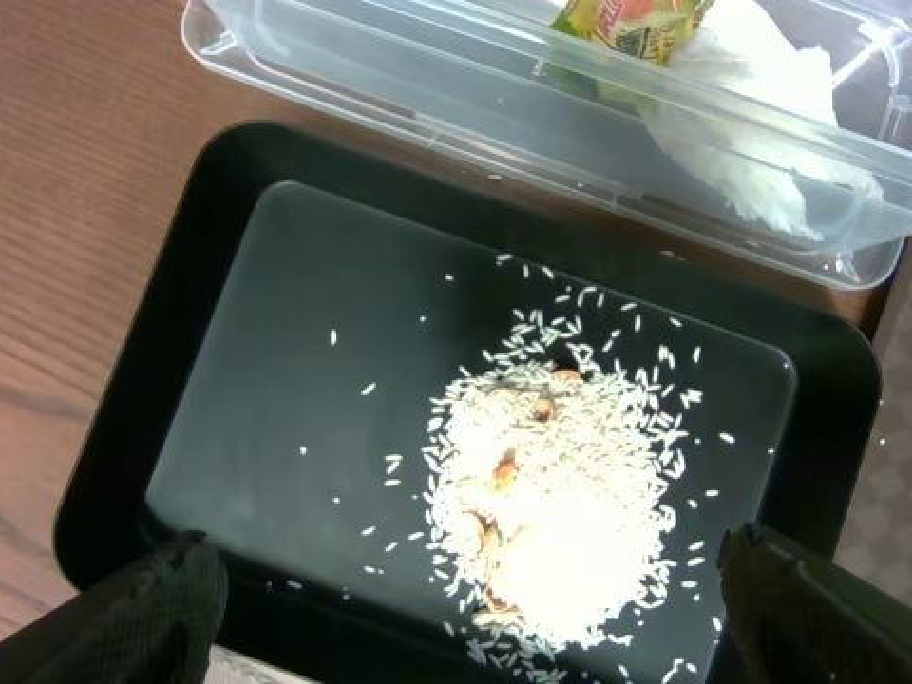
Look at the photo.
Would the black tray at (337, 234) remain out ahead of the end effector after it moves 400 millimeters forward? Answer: no
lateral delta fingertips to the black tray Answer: 56 millimeters to the left
